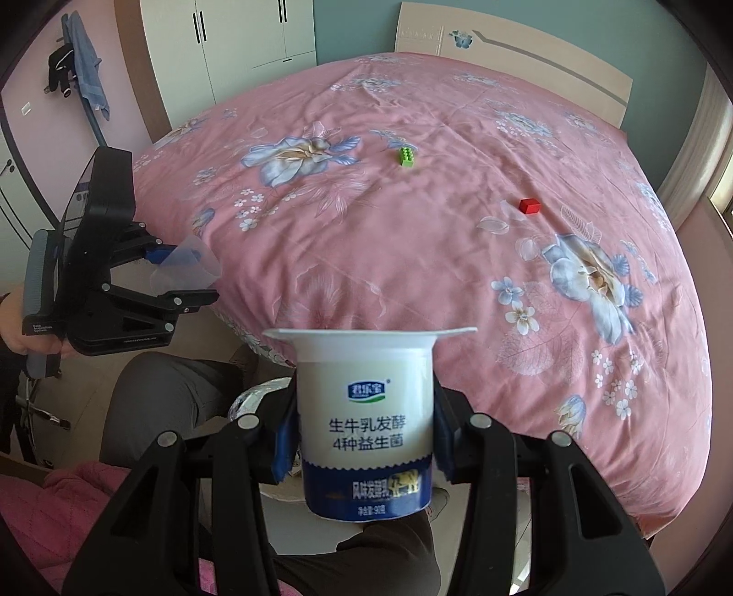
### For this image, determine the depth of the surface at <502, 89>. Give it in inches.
40.1 in

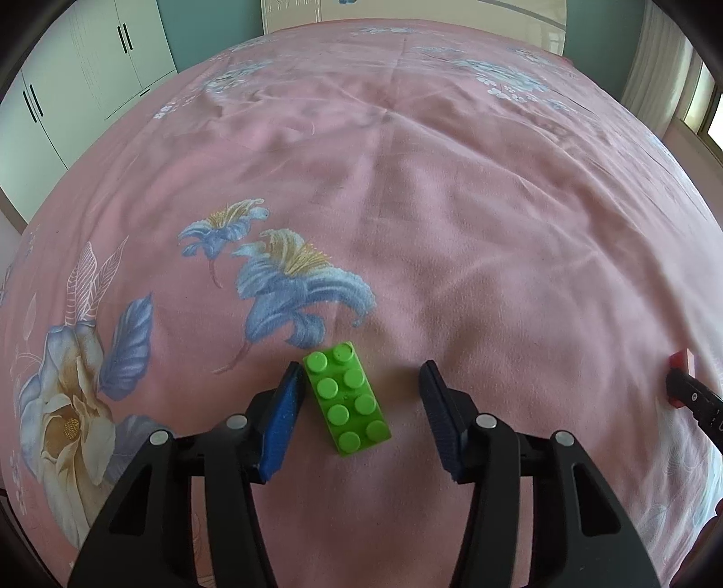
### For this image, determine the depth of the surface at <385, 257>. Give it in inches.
5.6 in

